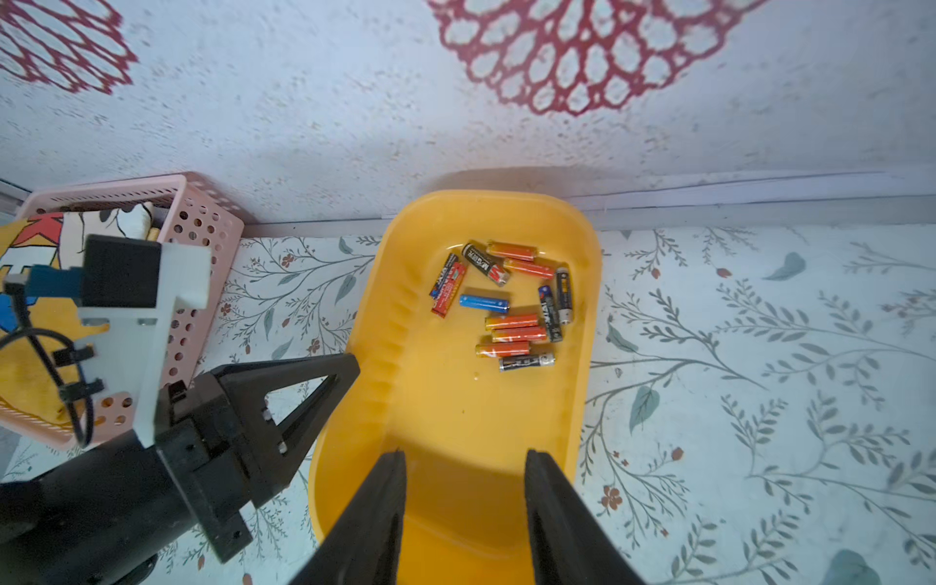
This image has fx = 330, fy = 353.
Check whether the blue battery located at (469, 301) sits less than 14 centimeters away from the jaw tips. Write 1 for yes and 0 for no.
0
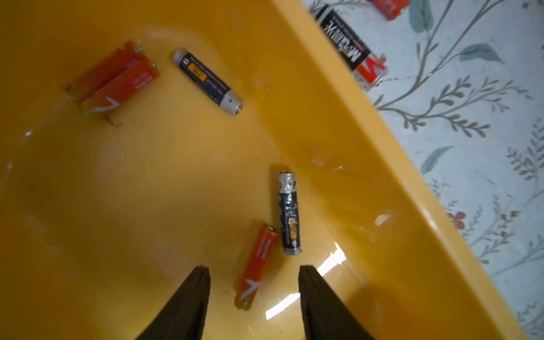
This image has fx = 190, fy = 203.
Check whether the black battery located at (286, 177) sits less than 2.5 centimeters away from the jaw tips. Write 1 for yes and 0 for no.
0
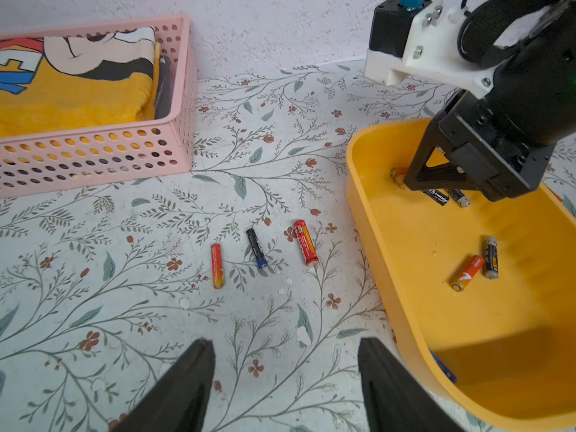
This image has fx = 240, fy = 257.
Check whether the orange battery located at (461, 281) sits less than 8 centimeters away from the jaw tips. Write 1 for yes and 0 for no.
0
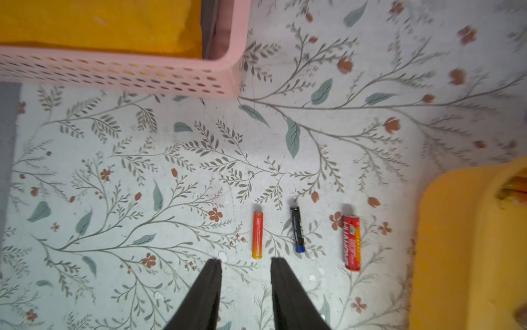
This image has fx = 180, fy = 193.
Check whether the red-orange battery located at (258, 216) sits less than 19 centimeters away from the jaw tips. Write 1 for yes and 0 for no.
1
